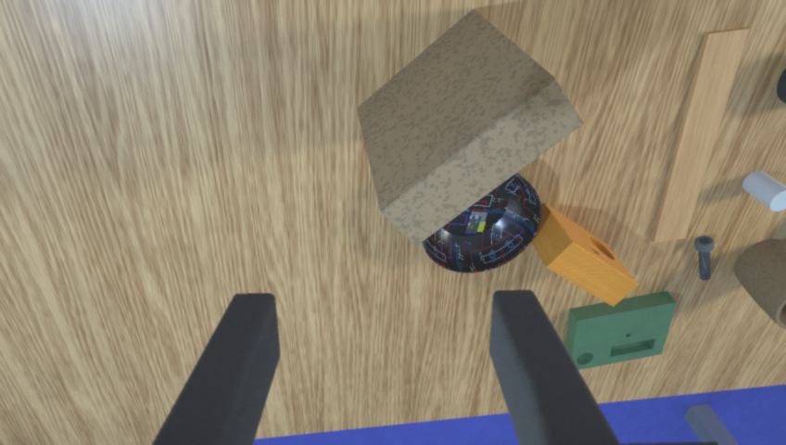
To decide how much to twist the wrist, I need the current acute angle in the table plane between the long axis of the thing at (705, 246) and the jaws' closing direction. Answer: about 69°
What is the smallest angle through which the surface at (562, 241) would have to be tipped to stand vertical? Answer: about 0°
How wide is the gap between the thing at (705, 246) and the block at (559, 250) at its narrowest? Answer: about 9 centimetres
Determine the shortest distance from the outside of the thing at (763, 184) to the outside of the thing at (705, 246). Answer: about 5 centimetres
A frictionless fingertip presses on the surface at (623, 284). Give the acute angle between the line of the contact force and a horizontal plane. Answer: about 90°
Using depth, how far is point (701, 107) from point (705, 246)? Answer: about 14 centimetres
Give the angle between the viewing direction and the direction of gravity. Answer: about 35°
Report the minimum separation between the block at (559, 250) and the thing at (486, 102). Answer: about 14 centimetres
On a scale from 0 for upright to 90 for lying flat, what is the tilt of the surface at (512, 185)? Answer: about 48°
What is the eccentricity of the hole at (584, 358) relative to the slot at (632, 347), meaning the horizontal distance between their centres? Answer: about 5 centimetres
